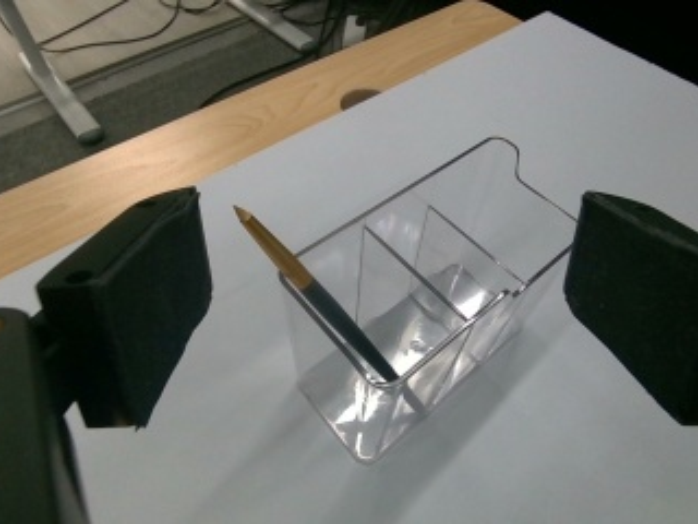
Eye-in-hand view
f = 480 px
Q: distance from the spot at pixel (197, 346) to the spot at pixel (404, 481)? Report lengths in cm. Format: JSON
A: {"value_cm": 13.1}
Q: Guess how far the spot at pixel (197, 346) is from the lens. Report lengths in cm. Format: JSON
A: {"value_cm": 26.5}
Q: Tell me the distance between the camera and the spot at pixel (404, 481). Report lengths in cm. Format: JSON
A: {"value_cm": 22.5}
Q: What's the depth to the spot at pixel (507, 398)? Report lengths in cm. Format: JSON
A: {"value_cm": 25.0}
